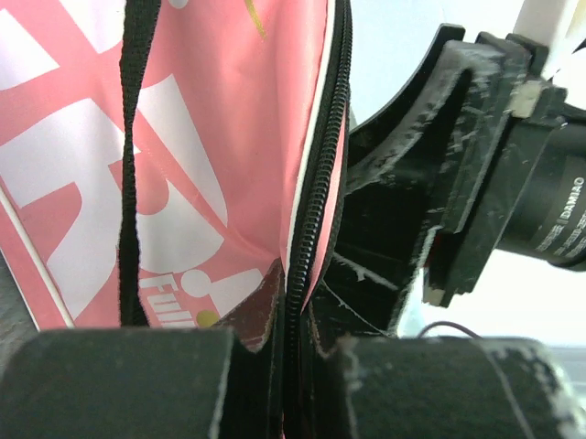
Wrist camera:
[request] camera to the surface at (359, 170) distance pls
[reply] 0.130 m
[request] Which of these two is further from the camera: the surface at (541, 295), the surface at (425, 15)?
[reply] the surface at (541, 295)
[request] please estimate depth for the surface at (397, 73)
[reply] 0.591 m
